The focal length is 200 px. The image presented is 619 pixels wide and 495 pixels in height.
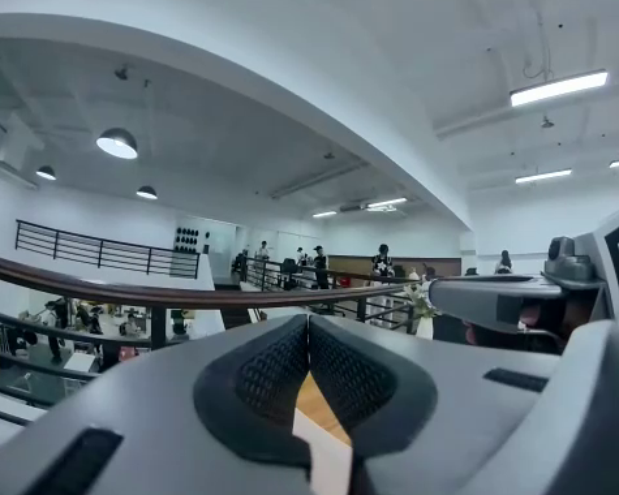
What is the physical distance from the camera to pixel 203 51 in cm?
63.1

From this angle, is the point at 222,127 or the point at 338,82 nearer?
the point at 338,82

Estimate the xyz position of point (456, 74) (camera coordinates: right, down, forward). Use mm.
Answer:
(1964, -2176, 1631)

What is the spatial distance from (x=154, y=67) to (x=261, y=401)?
3.381 m

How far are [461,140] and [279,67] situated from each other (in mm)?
3518

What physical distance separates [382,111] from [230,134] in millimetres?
2907

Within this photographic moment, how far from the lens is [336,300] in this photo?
1.243 metres

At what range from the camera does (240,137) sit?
3342 mm

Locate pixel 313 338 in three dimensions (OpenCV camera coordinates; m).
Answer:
(0.002, 0.050, 0.106)

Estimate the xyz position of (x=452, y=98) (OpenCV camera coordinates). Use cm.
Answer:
(214.3, -211.6, 202.5)

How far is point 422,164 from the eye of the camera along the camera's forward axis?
218.7 cm

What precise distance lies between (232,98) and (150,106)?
1506 millimetres

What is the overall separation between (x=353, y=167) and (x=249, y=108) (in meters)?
2.501

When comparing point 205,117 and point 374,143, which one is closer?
point 374,143

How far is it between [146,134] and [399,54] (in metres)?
4.717

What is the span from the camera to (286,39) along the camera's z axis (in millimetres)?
929

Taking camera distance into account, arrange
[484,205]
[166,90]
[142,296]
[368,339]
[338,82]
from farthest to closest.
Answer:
[484,205] > [166,90] > [338,82] > [142,296] > [368,339]

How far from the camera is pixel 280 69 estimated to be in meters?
0.910

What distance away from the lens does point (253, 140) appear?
343.8 centimetres

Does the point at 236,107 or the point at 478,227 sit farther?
the point at 478,227

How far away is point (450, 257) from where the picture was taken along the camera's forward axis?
176.45 inches

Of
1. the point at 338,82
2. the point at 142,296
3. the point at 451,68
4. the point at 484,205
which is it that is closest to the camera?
the point at 142,296

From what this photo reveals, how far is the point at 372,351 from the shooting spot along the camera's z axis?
2.92 inches
